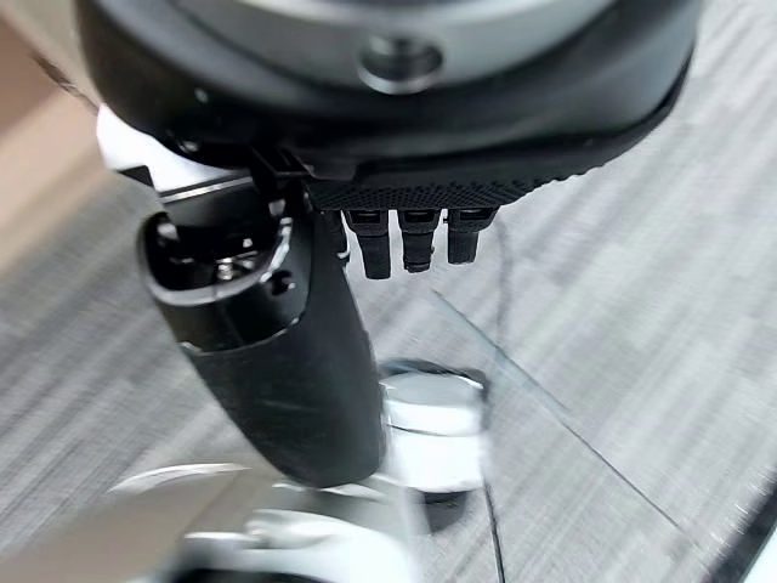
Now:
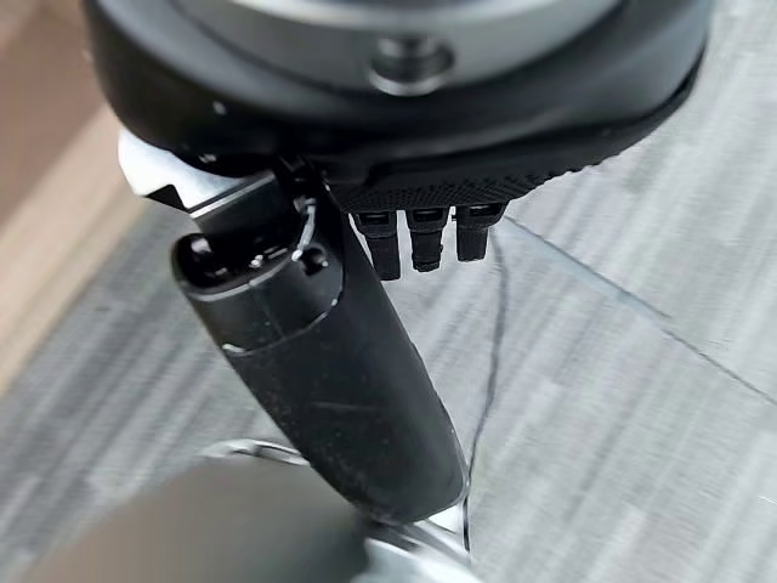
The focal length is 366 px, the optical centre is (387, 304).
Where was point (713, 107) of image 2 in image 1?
[627, 218]
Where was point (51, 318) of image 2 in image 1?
out of view
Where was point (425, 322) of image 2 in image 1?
hidden
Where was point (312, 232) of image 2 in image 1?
moved
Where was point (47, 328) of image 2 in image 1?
out of view
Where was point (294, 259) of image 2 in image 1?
moved
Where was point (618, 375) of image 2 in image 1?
[495, 463]
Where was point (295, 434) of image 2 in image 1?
on the gripper
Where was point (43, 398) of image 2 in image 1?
out of view
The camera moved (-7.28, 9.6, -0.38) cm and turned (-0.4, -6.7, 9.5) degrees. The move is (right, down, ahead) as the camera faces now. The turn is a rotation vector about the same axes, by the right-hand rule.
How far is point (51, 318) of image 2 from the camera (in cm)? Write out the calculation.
In image 1: out of view, so can't triangulate
Estimated depth: about 51.2 cm
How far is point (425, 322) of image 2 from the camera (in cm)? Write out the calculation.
In image 1: hidden, so can't triangulate
Estimated depth: about 54.5 cm
